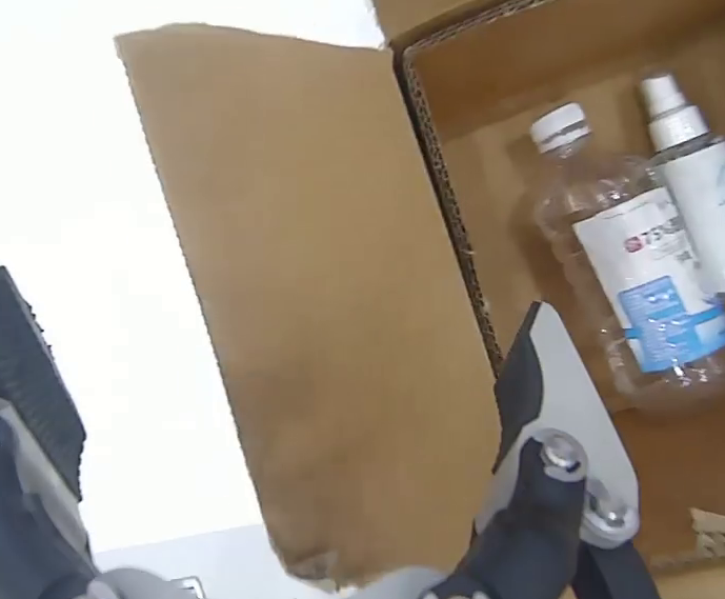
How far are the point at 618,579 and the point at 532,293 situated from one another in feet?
0.93

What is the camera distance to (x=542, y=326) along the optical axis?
116mm

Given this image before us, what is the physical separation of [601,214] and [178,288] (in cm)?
29.5

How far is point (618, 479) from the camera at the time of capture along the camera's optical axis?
90 mm

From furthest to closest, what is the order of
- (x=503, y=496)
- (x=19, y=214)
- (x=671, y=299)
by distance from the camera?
1. (x=19, y=214)
2. (x=671, y=299)
3. (x=503, y=496)

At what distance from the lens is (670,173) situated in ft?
1.01

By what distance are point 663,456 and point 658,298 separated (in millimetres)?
83

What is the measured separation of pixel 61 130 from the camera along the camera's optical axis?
0.39 meters

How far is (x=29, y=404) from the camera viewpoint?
82mm

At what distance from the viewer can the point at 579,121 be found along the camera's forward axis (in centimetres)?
30.9

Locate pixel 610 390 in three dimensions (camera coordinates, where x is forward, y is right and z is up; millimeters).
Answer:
(347, 156, -57)

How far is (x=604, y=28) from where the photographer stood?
26.2cm

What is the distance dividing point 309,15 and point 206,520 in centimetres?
40.7

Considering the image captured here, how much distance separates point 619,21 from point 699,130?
9.0cm

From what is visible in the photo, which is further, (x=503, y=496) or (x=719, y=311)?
(x=719, y=311)

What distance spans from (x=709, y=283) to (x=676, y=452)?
92 mm

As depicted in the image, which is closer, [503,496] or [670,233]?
[503,496]

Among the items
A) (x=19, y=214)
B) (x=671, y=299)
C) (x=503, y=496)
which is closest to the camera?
(x=503, y=496)

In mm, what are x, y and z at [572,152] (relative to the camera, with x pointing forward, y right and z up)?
(325, 127, 90)

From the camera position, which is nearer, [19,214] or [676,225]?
[676,225]

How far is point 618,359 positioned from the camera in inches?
12.86

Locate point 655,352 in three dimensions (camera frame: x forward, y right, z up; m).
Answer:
(0.298, 0.158, -0.028)

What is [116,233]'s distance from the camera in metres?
0.39
